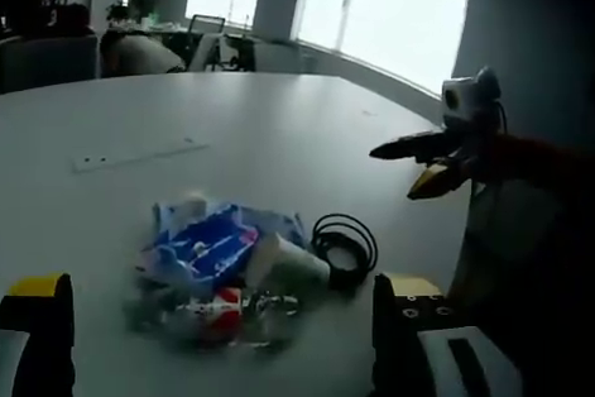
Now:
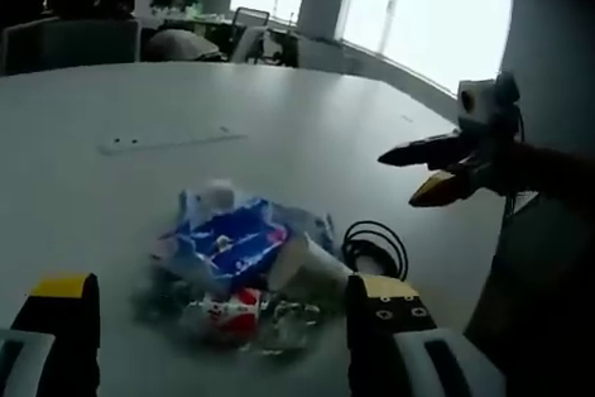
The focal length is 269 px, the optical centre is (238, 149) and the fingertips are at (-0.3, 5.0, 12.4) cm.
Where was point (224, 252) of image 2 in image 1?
[202, 257]
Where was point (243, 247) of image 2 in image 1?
[218, 250]
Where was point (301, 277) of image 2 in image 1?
[275, 272]
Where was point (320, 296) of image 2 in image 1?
[296, 288]
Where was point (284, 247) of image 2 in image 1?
[257, 246]
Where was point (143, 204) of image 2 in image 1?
[118, 219]
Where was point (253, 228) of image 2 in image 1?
[226, 232]
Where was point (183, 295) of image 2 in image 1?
[170, 300]
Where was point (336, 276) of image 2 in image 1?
[309, 268]
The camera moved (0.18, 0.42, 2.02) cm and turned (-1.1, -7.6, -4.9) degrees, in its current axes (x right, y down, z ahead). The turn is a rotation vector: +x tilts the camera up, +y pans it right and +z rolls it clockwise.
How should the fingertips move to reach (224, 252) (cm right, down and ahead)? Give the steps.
In image 1: (202, 257)
Lens distortion: small
With the camera's turn undone = (202, 257) rotated by (1.1, 7.6, 4.9) degrees = (229, 248)
Shift in x = 229 - 224 = 5 px, too small to triangulate
Depth by eye ≈ 23.0 cm
Right of the camera ≈ -1.2 cm
Down from the camera ≈ 9.2 cm
Offset = (right, down, depth) - fingertips = (-1.2, 9.2, 23.0) - (-0.3, 5.0, 12.4) = (-0.9, 4.2, 10.6) cm
Is that point where the fingertips would close? no
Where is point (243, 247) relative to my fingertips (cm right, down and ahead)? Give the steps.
In image 1: (218, 250)
Lens distortion: small
With the camera's turn undone = (218, 250) rotated by (1.1, 7.6, 4.9) degrees = (245, 243)
Shift in y = 243 - 247 = -4 px, too small to triangulate
Depth by eye ≈ 24.4 cm
Right of the camera ≈ 0.5 cm
Down from the camera ≈ 9.2 cm
Offset = (right, down, depth) - fingertips = (0.5, 9.2, 24.4) - (-0.3, 5.0, 12.4) = (0.8, 4.2, 12.0) cm
Is that point where the fingertips would close? no
